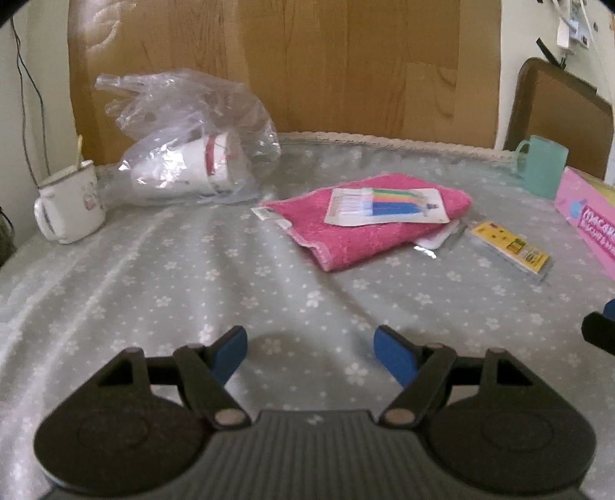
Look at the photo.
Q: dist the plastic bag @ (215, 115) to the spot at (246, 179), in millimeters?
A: 108 millimeters
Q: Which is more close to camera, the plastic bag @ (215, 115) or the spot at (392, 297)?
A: The spot at (392, 297)
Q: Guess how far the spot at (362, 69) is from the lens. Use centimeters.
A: 33.1 centimeters
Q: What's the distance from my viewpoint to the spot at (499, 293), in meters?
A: 0.181 meters
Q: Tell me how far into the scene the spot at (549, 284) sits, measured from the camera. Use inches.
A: 7.3 inches
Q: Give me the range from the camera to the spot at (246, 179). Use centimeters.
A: 30.2 centimeters
